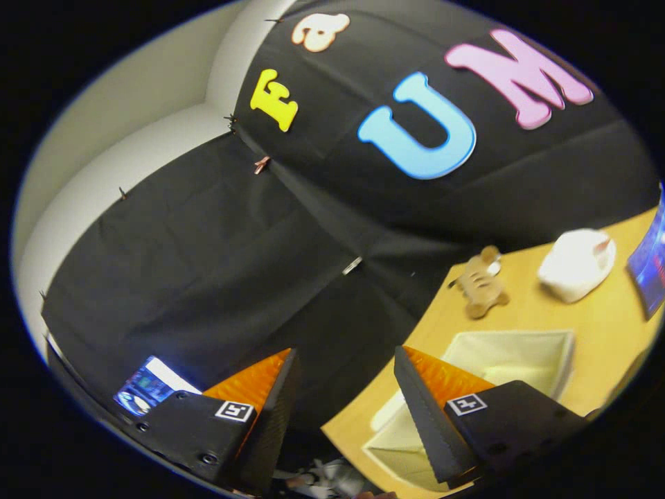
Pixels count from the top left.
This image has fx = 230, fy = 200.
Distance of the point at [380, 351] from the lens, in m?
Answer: Around 0.845m.
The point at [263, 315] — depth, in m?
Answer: Around 0.821m.
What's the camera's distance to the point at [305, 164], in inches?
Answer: Around 37.8in.
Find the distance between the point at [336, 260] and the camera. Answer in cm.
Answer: Around 100.0cm.
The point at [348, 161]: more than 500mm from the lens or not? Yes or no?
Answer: Yes.
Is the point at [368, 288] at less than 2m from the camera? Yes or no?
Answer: Yes.
